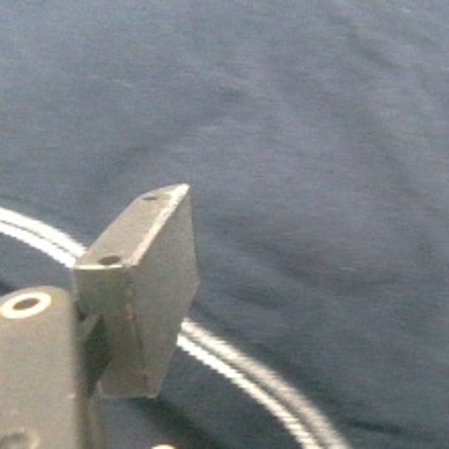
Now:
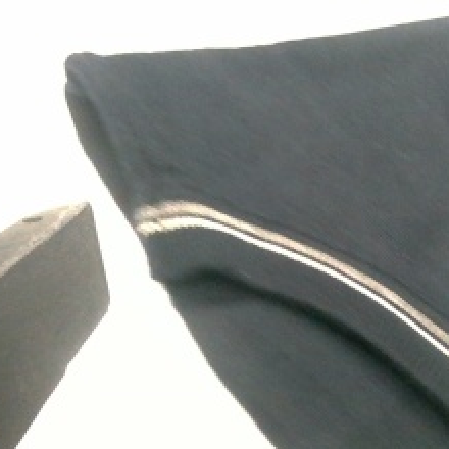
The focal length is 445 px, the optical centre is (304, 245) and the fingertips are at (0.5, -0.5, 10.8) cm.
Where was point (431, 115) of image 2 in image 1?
[173, 36]
